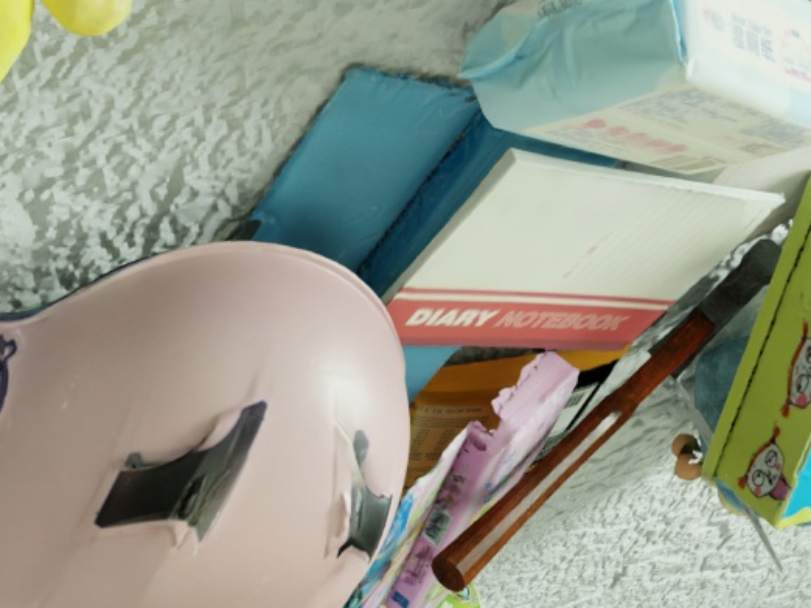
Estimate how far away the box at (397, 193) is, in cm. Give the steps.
Opposite edges: (228, 236), (612, 162)
Real size ~ 20.2 cm
Apparent size = sqrt((612 - 228)**2 + (236 - 162)**2) = 391 px
Focal length ~ 1430 px
Distance from the camera = focal length * real size / apparent size = 1430 * 20.2 / 391 = 73.9 cm
